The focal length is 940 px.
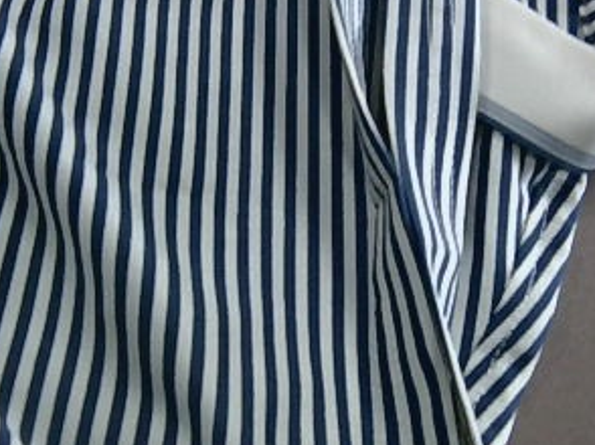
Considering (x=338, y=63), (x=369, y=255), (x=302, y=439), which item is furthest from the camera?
(x=338, y=63)

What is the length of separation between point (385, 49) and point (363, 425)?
10.3 cm

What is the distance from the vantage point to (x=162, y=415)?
21.5 cm

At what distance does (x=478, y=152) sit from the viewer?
25.7 cm

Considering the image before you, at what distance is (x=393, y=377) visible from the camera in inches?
8.79

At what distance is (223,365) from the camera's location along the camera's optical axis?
0.221 metres

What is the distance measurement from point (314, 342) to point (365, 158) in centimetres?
5.2

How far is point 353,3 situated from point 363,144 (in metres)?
0.043

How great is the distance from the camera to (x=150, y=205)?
23.9 centimetres

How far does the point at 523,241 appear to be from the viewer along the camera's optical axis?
0.248 metres

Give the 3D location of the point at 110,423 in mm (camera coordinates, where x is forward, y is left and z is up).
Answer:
(214, 43, -46)

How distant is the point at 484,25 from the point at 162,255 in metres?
0.115

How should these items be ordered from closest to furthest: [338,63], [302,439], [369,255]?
1. [302,439]
2. [369,255]
3. [338,63]

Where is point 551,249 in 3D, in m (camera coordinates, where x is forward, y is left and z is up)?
(0.250, -0.068, -0.007)

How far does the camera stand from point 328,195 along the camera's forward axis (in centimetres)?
24.4

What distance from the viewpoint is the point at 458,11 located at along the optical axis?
0.268 m

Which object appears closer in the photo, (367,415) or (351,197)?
(367,415)

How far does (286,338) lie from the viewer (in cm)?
22.8

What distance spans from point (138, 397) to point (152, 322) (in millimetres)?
18

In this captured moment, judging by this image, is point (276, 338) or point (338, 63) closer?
point (276, 338)

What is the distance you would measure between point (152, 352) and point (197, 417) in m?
0.019

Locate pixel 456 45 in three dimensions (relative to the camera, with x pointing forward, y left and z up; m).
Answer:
(0.263, -0.044, 0.049)
